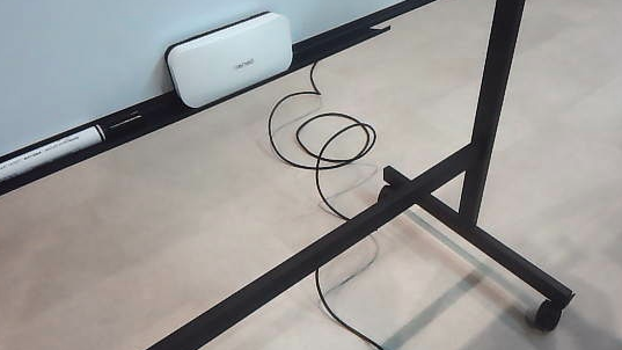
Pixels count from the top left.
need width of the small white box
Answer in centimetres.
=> 5.9
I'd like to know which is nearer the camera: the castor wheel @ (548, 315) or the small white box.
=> small white box
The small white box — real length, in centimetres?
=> 13.0
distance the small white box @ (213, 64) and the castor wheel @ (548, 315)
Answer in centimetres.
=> 85.6
